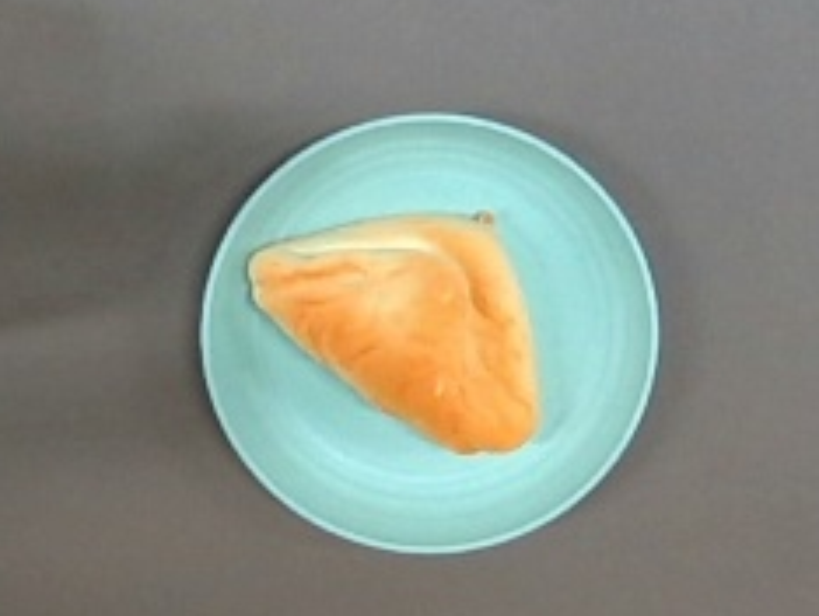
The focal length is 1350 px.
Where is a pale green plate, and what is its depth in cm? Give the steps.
Pixel: (355, 470)
Opposite edges: (204, 334), (656, 334)
Apparent span = 656 − 204 = 452 px
Real span ≈ 19.9 cm
Depth = focal length × real span ÷ apparent span = 1350 × 19.9 ÷ 452 = 59.4 cm
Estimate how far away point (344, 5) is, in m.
0.59
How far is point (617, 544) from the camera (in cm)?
63.0
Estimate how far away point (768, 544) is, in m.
0.63
